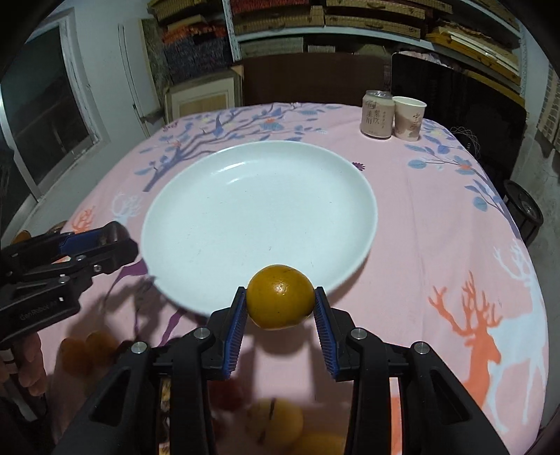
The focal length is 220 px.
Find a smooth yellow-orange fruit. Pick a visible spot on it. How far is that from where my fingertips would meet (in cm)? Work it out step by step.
Where the fingertips would meet: at (283, 298), depth: about 12.9 cm
Smooth yellow-orange fruit: at (280, 294), depth: about 10.4 cm
Forward = object depth - fingertip depth = 10.4 - 12.9 = -2.5 cm
Right of the fingertips: about -0.1 cm
Down from the fingertips: about -0.9 cm
Total distance = sqrt(forward^2 + right^2 + down^2) = sqrt((-2.5)^2 + (-0.1)^2 + (-0.9)^2) = 2.7 cm
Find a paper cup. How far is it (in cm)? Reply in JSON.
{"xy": [409, 109], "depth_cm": 30.0}
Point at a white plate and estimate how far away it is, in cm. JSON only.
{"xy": [253, 206], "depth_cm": 25.5}
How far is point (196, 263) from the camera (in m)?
0.21
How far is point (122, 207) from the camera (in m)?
0.30
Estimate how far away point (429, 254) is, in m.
0.19
